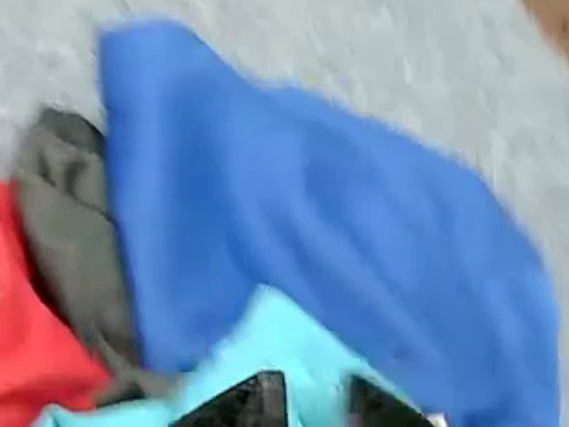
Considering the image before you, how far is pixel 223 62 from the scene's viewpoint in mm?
313

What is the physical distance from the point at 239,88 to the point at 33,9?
8.3cm

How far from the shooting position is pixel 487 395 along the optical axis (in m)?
0.312

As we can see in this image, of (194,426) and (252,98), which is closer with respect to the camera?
(194,426)

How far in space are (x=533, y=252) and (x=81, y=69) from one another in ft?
0.659

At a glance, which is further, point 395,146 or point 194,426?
point 395,146

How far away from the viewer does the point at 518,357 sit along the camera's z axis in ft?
1.050

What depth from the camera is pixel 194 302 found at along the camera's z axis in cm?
27.4

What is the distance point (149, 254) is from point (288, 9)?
0.133m

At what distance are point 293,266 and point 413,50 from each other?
4.87 inches

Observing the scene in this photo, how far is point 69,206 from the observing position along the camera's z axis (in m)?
0.267

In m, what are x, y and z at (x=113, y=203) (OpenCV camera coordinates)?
(-0.059, -0.003, 0.275)

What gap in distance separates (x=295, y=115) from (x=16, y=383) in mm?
147

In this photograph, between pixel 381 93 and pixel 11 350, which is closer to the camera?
pixel 11 350

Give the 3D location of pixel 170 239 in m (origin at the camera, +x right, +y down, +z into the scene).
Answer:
(-0.040, 0.009, 0.276)

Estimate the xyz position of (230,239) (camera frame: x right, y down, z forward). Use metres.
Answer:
(-0.020, 0.010, 0.288)

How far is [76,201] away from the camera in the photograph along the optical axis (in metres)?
0.269

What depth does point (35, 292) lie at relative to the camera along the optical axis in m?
0.262

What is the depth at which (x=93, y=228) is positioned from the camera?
0.268 metres

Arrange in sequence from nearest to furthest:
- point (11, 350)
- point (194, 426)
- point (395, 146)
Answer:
point (194, 426) → point (11, 350) → point (395, 146)

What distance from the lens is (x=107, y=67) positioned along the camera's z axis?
0.986ft

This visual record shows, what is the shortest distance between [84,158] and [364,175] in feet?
0.359

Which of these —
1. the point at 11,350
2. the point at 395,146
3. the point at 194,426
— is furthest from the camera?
the point at 395,146
